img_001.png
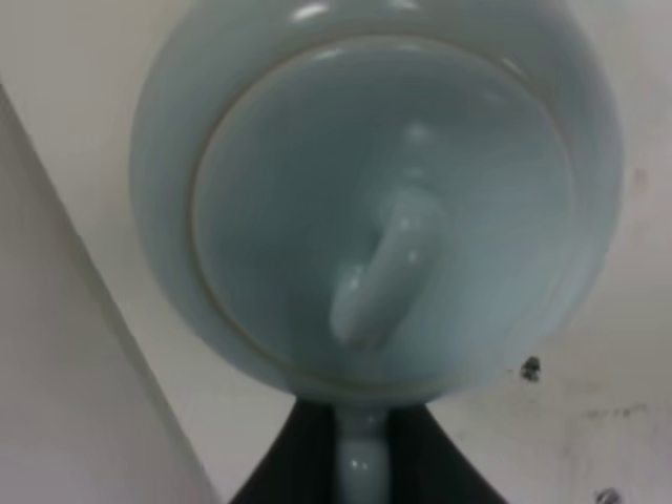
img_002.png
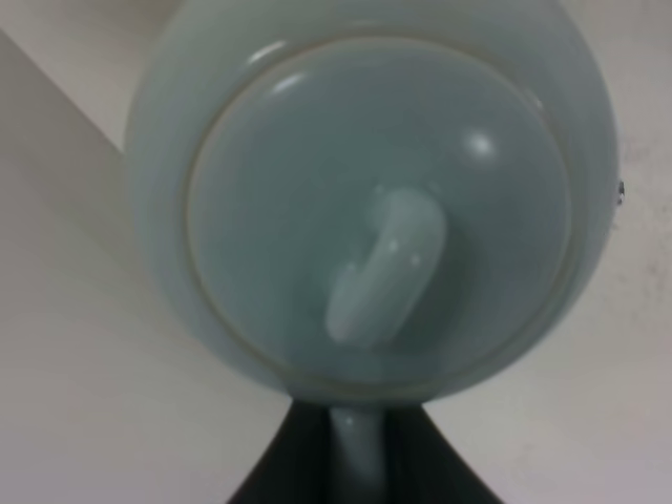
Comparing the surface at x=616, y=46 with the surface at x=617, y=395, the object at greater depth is the surface at x=617, y=395.
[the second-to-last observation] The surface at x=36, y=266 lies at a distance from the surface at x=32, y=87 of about 89 mm.
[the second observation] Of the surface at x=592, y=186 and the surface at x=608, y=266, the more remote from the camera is the surface at x=608, y=266.
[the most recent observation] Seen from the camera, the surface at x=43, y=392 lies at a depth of 311 mm.
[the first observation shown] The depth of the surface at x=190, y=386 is 336 mm.
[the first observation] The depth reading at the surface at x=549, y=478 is 282 mm.
